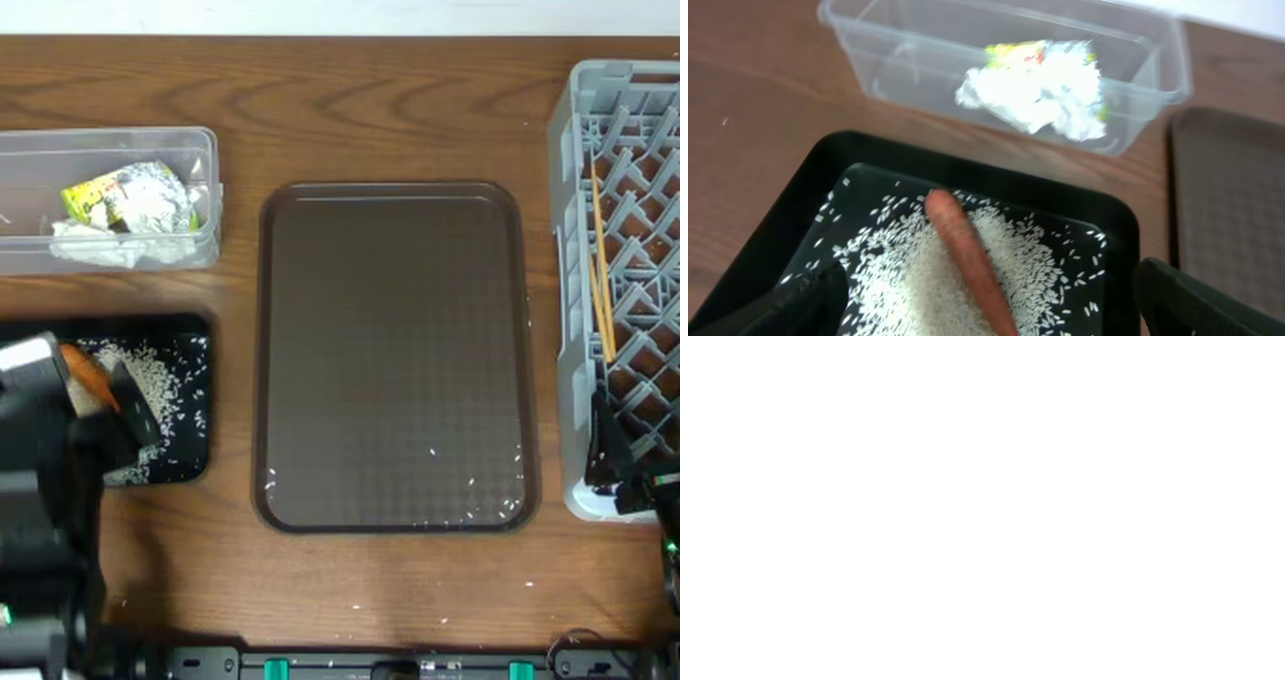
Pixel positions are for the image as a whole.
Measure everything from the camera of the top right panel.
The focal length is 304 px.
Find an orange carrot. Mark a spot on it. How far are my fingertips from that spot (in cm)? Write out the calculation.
Where the fingertips would meet: at (985, 276), depth ≈ 9.5 cm
Orange carrot: at (966, 261), depth ≈ 22.5 cm
Forward = object depth - fingertip depth = 22.5 - 9.5 = 13.0 cm
Right of the fingertips ≈ -1.5 cm
Down from the fingertips ≈ 3.5 cm
Straight-line distance = sqrt(forward^2 + right^2 + down^2) = sqrt(13.0^2 + (-1.5)^2 + 3.5^2) = 13.5 cm
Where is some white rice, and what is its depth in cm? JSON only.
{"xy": [913, 281], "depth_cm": 23.4}
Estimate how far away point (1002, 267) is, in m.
0.244
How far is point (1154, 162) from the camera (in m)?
0.318
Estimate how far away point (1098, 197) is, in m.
0.247
